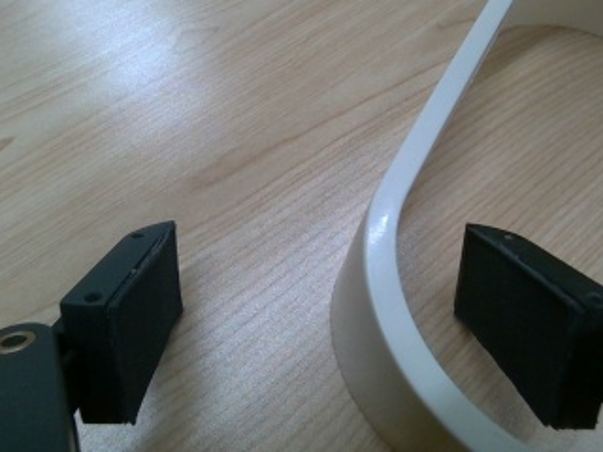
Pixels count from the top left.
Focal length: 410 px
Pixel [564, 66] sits 15.4 centimeters from the camera.
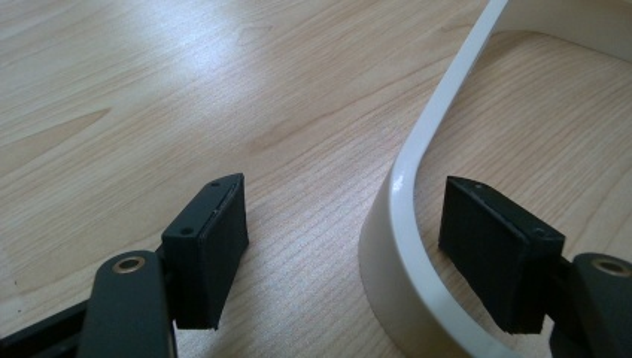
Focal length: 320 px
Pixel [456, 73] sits 8.9 centimeters from the camera.
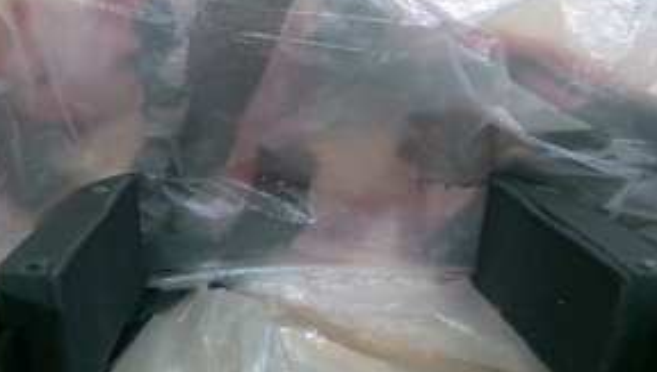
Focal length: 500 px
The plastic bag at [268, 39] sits 8.3 centimeters from the camera.
